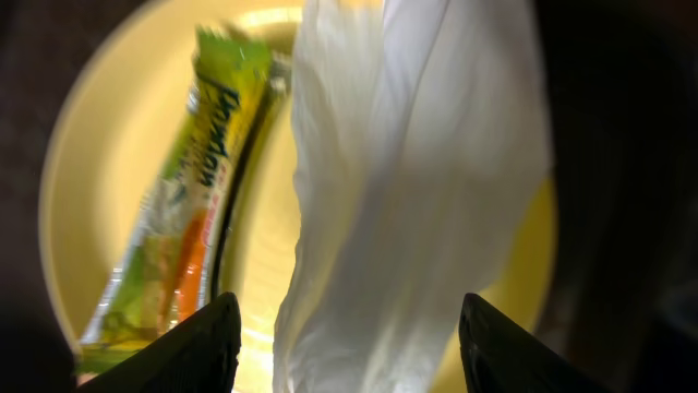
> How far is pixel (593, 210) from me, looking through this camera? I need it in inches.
5
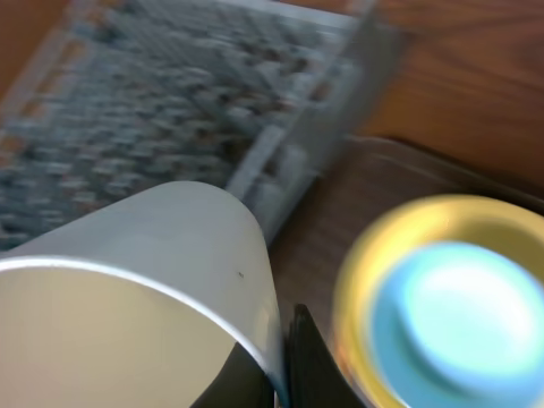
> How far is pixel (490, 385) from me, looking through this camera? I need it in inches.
10
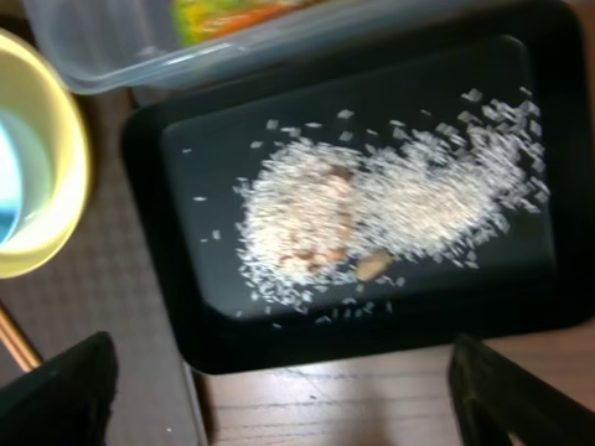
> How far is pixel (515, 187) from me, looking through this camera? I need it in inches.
10
